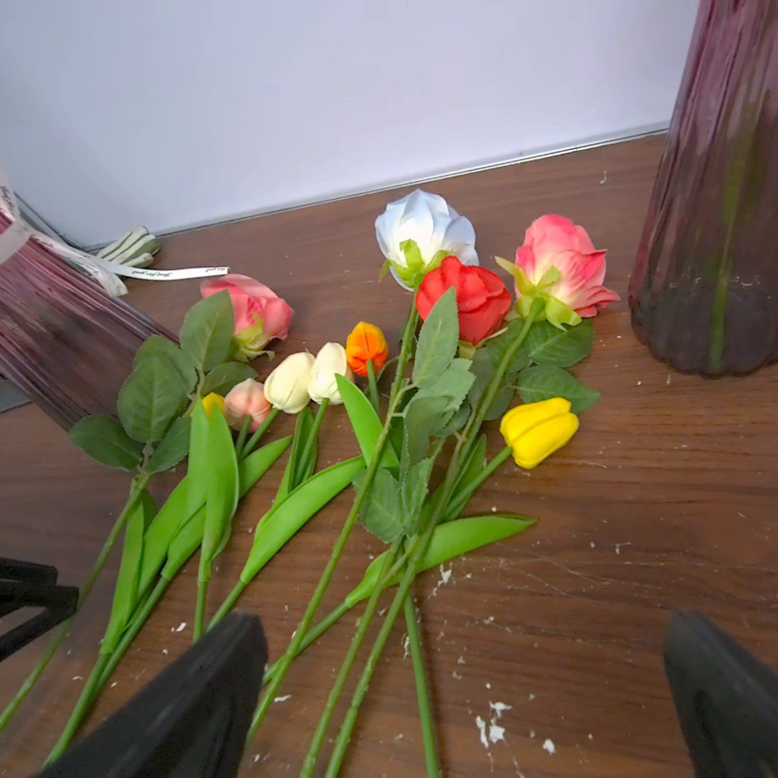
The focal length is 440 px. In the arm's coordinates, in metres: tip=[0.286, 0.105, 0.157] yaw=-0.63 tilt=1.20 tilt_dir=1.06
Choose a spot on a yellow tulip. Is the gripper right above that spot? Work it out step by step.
Yellow tulip: pixel (539, 425)
Spot straight below the gripper: (539, 724)
Offset right in the image ~ 0.023 m
Offset up in the image ~ 0.131 m
Image right, in the arm's axes = (cos(yaw), sin(yaw)) = (cos(-0.63), sin(-0.63)) = (0.808, -0.589)
Image up, in the arm's axes = (-sin(yaw), cos(yaw)) = (0.589, 0.808)
Move = offset right * image right + offset up * image up = 0.023 * (0.808, -0.589) + 0.131 * (0.589, 0.808) = (0.096, 0.092) m
Target = tip + move = (0.286, 0.105) + (0.096, 0.092) = (0.382, 0.197) m
Length of the move = sqrt(0.096**2 + 0.092**2) = 0.133 m
Lined up (within 0.02 m)? 0.133 >= 0.02, so no
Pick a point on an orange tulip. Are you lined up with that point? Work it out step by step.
Orange tulip: pixel (367, 341)
Spot straight below the gripper: (539, 724)
Offset right in the image ~ -0.097 m
Offset up in the image ~ 0.228 m
Image right, in the arm's axes = (cos(yaw), sin(yaw)) = (cos(-0.63), sin(-0.63)) = (0.808, -0.589)
Image up, in the arm's axes = (-sin(yaw), cos(yaw)) = (0.589, 0.808)
Move = offset right * image right + offset up * image up = -0.097 * (0.808, -0.589) + 0.228 * (0.589, 0.808) = (0.056, 0.241) m
Target = tip + move = (0.286, 0.105) + (0.056, 0.241) = (0.342, 0.346) m
Length of the move = sqrt(0.056**2 + 0.241**2) = 0.247 m
Lined up (within 0.02 m)? 0.247 >= 0.02, so no
